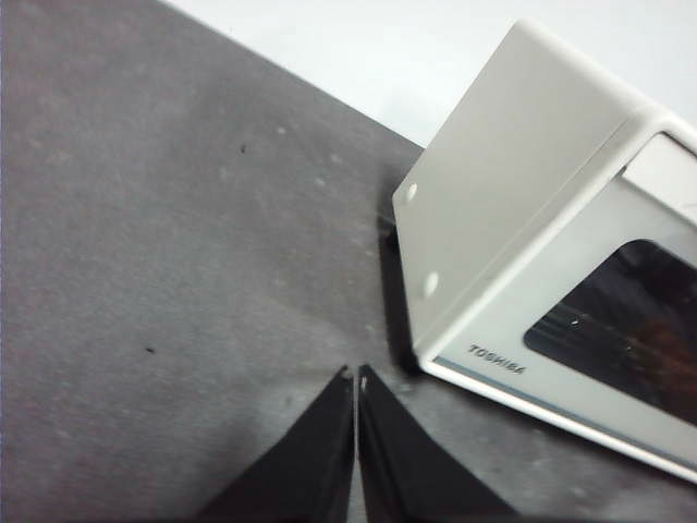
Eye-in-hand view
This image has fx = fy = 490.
Could you estimate how far the spot at pixel (x=323, y=318) is from the camera (inches)? Number only.
=> 13.0
Guess how far the spot at pixel (x=50, y=74) is from the lens. Measure in inches. Number only.
=> 14.5
Please give distance of the spot at pixel (x=425, y=233) from the spot at pixel (x=57, y=485). Measure in inches. Number only.
=> 10.2
How far is the spot at pixel (x=425, y=233) from where the picture was taken (inches)? Number only.
=> 14.1
Does the spot at pixel (x=407, y=126) lie beyond 10 inches of the camera?
=> yes
What's the camera's distance to the spot at pixel (x=604, y=177) (inches)? Number only.
=> 8.8
